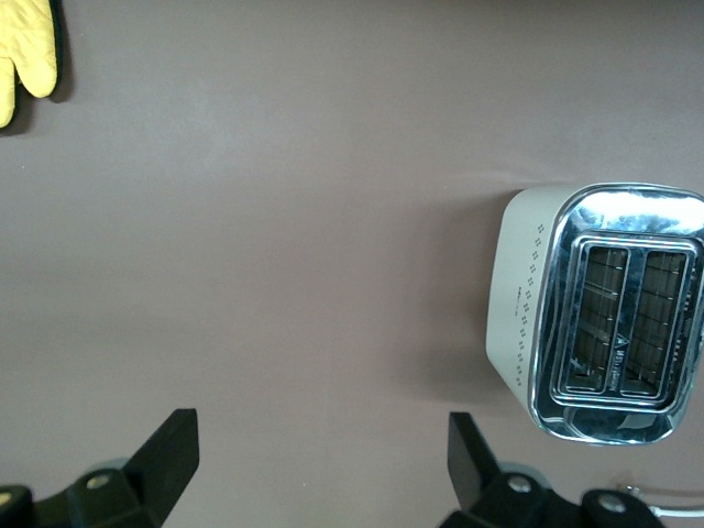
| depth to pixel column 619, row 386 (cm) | 40.5 |
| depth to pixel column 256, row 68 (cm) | 53.4 |
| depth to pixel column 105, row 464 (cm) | 62.6 |
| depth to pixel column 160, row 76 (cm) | 53.9 |
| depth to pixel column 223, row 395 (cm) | 60.3 |
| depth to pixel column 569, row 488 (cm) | 61.1 |
